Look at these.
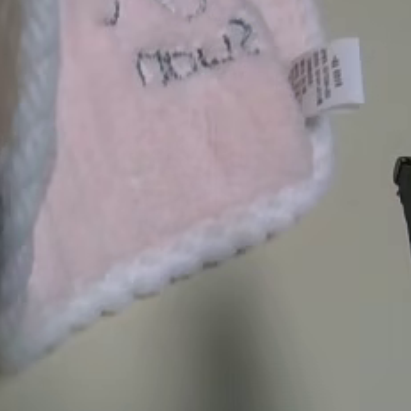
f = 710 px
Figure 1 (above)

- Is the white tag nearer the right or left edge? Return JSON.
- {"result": "right"}
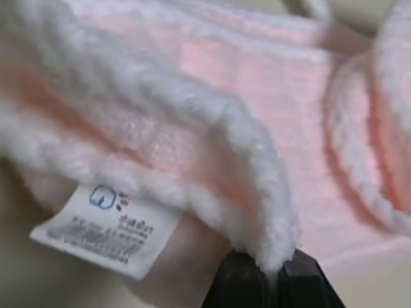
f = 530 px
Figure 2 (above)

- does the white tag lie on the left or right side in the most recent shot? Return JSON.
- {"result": "left"}
